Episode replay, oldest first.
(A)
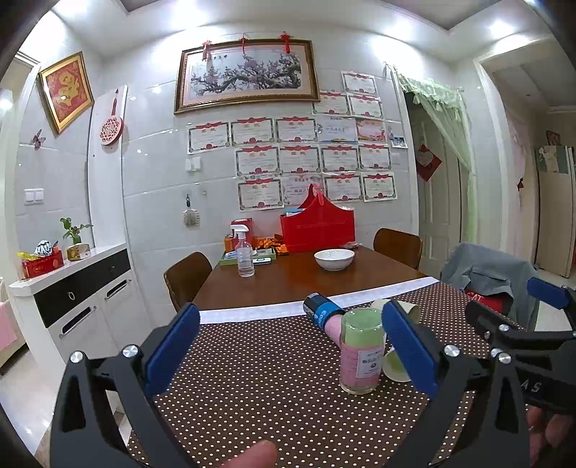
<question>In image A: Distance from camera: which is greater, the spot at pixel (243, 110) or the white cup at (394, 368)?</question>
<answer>the spot at pixel (243, 110)</answer>
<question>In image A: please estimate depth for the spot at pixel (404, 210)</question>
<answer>approximately 151 centimeters</answer>
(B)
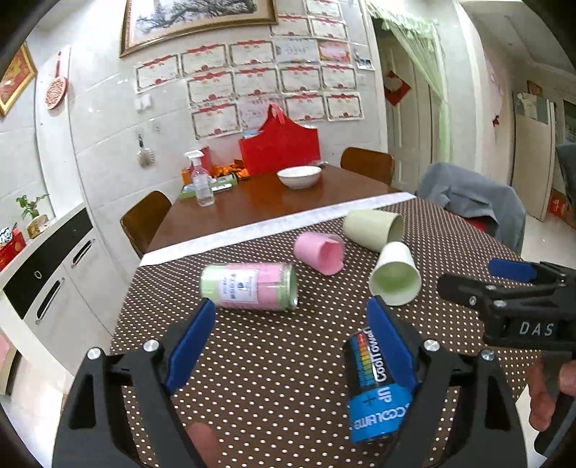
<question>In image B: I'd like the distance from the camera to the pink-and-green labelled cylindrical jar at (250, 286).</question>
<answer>approximately 28 centimeters</answer>
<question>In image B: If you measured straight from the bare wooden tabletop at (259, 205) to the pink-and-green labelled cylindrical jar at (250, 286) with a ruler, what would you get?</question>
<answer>approximately 46 centimeters</answer>
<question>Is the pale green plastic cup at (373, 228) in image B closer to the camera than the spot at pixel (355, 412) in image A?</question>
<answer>no</answer>
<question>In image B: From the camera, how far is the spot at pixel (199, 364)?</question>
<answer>approximately 24 centimeters</answer>
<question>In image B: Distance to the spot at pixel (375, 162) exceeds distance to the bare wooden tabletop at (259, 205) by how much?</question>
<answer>approximately 29 centimeters</answer>
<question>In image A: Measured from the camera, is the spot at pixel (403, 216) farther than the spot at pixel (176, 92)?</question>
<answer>yes</answer>
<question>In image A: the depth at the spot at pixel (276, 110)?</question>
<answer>approximately 126 centimeters</answer>
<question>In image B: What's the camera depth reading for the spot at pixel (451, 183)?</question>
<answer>approximately 68 centimeters</answer>
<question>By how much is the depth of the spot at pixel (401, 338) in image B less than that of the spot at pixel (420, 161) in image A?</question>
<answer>203 centimeters</answer>
